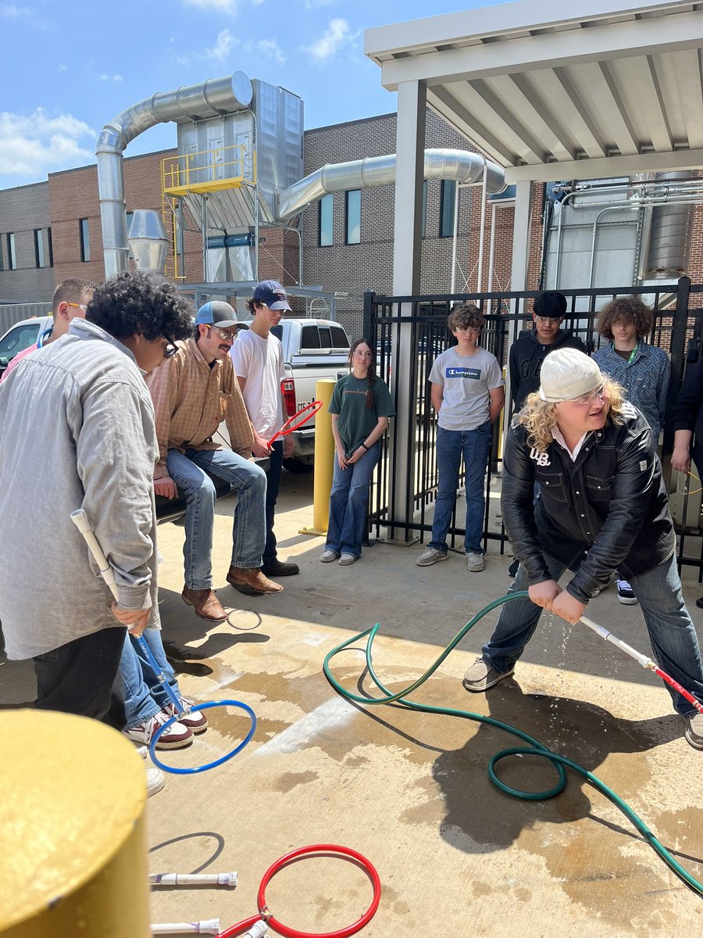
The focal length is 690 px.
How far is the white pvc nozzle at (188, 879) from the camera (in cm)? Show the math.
Opposite edges: (149, 880), (237, 880)
Actual size ≈ 28.4 cm
Size in pixels = 237 - 149 = 88 px
Distance from the camera = focal length × actual size / size in pixels = 690 × 28.4 / 88 = 222.7 cm
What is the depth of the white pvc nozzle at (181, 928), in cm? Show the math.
Opposite edges: (151, 932), (220, 927)
Actual size ≈ 20.2 cm
Size in pixels = √((220 - 151)² + (932 - 927)²) = 69 px
Distance from the camera = focal length × actual size / size in pixels = 690 × 20.2 / 69 = 202.0 cm
